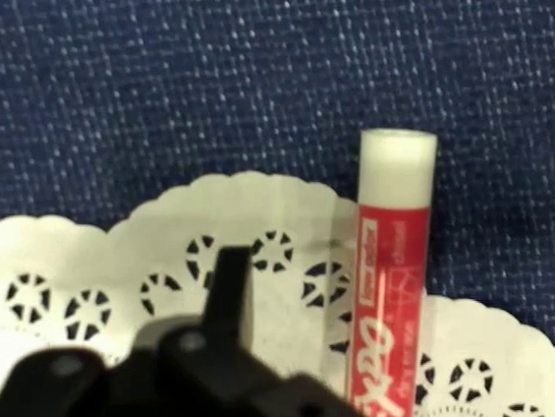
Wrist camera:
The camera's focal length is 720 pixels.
**Let me check the distance from the spot at <465, 59> to the marker at <393, 263>.**
54 millimeters

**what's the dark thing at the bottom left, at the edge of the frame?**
black gripper, probably the robot's own

**Distance of the marker at <393, 263> from the lens?**
172 millimeters

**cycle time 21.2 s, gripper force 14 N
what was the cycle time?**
21.2 s

**How far is the spot at <54, 128> from where the picture was taken?**
183 millimeters

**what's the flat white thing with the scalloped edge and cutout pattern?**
It looks like a lace doily.

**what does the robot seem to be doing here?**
It looks like the gripper is moving in near a dry-erase marker, maybe to pick it up.

